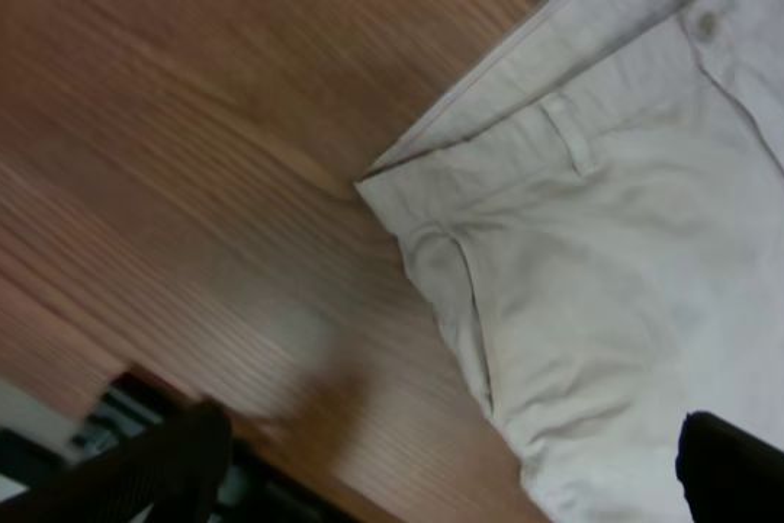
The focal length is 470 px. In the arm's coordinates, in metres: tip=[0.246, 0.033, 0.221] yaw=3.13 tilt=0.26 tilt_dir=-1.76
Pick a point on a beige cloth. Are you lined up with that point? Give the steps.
Beige cloth: pixel (661, 275)
Going straight down, the gripper lands at: (441, 245)
Error right in the image ≈ 0.153 m
Error up in the image ≈ -0.020 m
Image right, in the arm's axes = (cos(yaw), sin(yaw)) = (cos(3.13), sin(3.13)) = (-1.000, 0.012)
Image up, in the arm's axes = (-sin(yaw), cos(yaw)) = (-0.012, -1.000)
Move = error right · image right + error up · image up = 0.153 · (-1.000, 0.012) + (-0.020) · (-0.012, -1.000) = (-0.153, 0.022) m
New position = tip + move = (0.246, 0.033) + (-0.153, 0.022) = (0.093, 0.055) m
Distance to move = √((-0.153)² + 0.022²) = 0.155 m
Lined up (within 0.02 m)? 0.155 ≥ 0.02, so no
